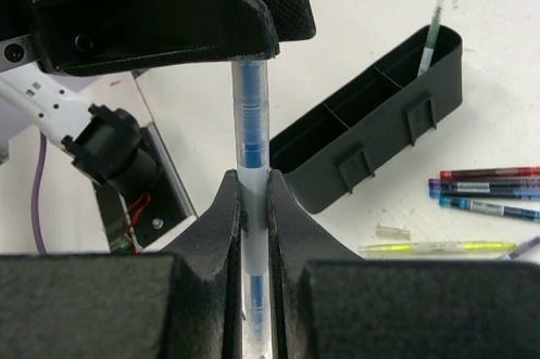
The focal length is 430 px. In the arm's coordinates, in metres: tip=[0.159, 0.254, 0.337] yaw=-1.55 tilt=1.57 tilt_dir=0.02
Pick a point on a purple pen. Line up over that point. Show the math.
Purple pen: at (510, 184)
Spot straight below the gripper: (396, 352)
Error right in the picture ≈ 0.140 m
Error up in the picture ≈ 0.139 m
Picture right, in the arm's axes = (cos(yaw), sin(yaw)) = (cos(-1.55), sin(-1.55)) = (0.021, -1.000)
Picture up, in the arm's axes = (-sin(yaw), cos(yaw)) = (1.000, 0.021)
Move = error right × picture right + error up × picture up = 0.140 × (0.021, -1.000) + 0.139 × (1.000, 0.021) = (0.142, -0.137) m
Goal = tip + move = (0.159, 0.254) + (0.142, -0.137) = (0.301, 0.117) m
Length of the move = √(0.142² + (-0.137)²) = 0.197 m
Lined up before the move (within 0.02 m)? 0.197 ≥ 0.02, so no
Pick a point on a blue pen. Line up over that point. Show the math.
Blue pen: at (509, 210)
Spot straight below the gripper: (396, 352)
Error right in the picture ≈ 0.129 m
Error up in the picture ≈ 0.111 m
Picture right, in the arm's axes = (cos(yaw), sin(yaw)) = (cos(-1.55), sin(-1.55)) = (0.021, -1.000)
Picture up, in the arm's axes = (-sin(yaw), cos(yaw)) = (1.000, 0.021)
Move = error right × picture right + error up × picture up = 0.129 × (0.021, -1.000) + 0.111 × (1.000, 0.021) = (0.114, -0.127) m
Goal = tip + move = (0.159, 0.254) + (0.114, -0.127) = (0.273, 0.127) m
Length of the move = √(0.114² + (-0.127)²) = 0.171 m
Lined up before the move (within 0.02 m)? 0.171 ≥ 0.02, so no
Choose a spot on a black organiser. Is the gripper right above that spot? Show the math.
Black organiser: at (384, 124)
Spot straight below the gripper: (396, 352)
Error right in the picture ≈ 0.036 m, after correcting for the viewing angle (in raw pixels, the point is left of the landing spot)
Error up in the picture ≈ 0.198 m
Picture right, in the arm's axes = (cos(yaw), sin(yaw)) = (cos(-1.55), sin(-1.55)) = (0.021, -1.000)
Picture up, in the arm's axes = (-sin(yaw), cos(yaw)) = (1.000, 0.021)
Move = error right × picture right + error up × picture up = 0.036 × (0.021, -1.000) + 0.198 × (1.000, 0.021) = (0.199, -0.032) m
Goal = tip + move = (0.159, 0.254) + (0.199, -0.032) = (0.358, 0.222) m
Length of the move = √(0.199² + (-0.032)²) = 0.202 m
Lined up (within 0.02 m)? 0.202 ≥ 0.02, so no
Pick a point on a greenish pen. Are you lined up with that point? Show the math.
Greenish pen: at (432, 30)
Spot straight below the gripper: (396, 352)
Error right in the picture ≈ 0.110 m
Error up in the picture ≈ 0.282 m
Picture right, in the arm's axes = (cos(yaw), sin(yaw)) = (cos(-1.55), sin(-1.55)) = (0.021, -1.000)
Picture up, in the arm's axes = (-sin(yaw), cos(yaw)) = (1.000, 0.021)
Move = error right × picture right + error up × picture up = 0.110 × (0.021, -1.000) + 0.282 × (1.000, 0.021) = (0.284, -0.104) m
Goal = tip + move = (0.159, 0.254) + (0.284, -0.104) = (0.443, 0.150) m
Length of the move = √(0.284² + (-0.104)²) = 0.302 m
Lined up (within 0.02 m)? 0.302 ≥ 0.02, so no
